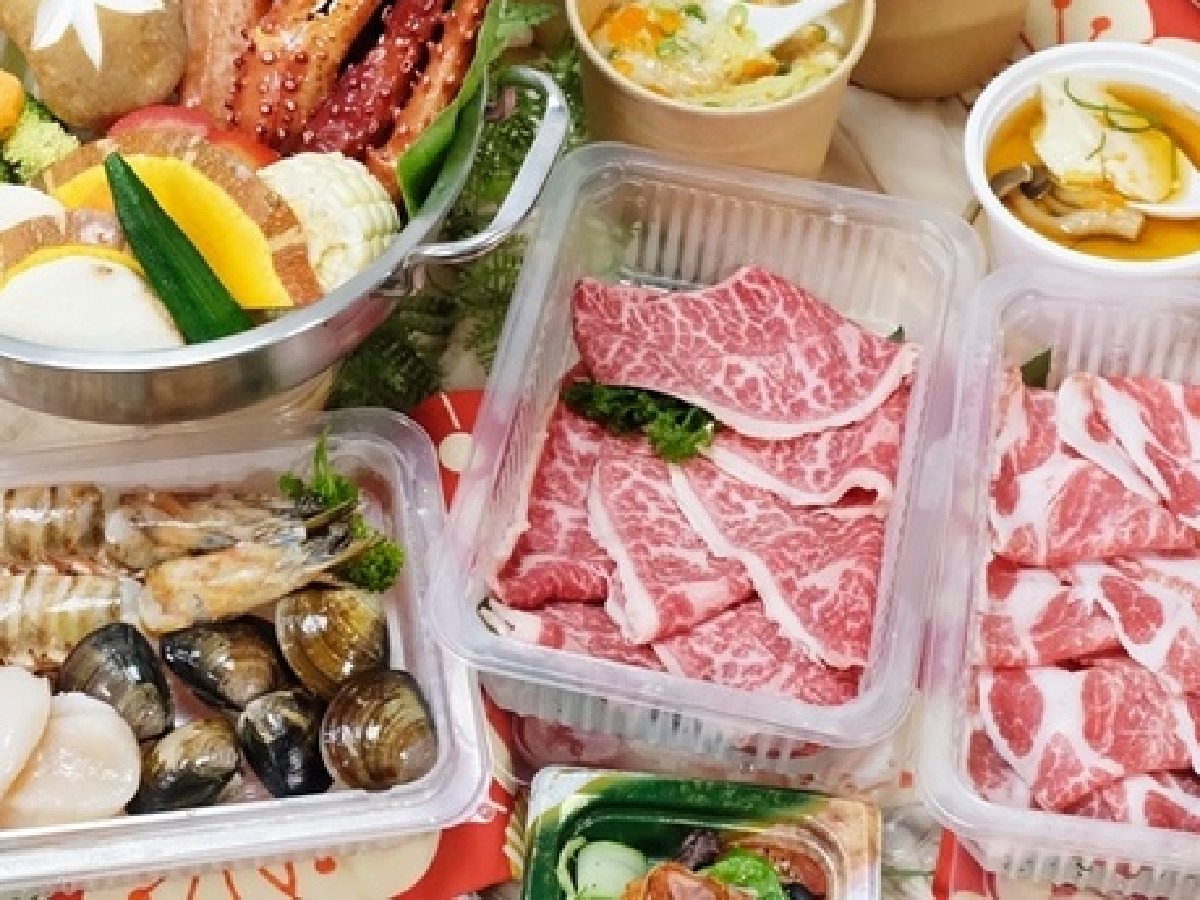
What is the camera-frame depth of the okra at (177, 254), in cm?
77.2
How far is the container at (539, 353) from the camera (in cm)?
77.6
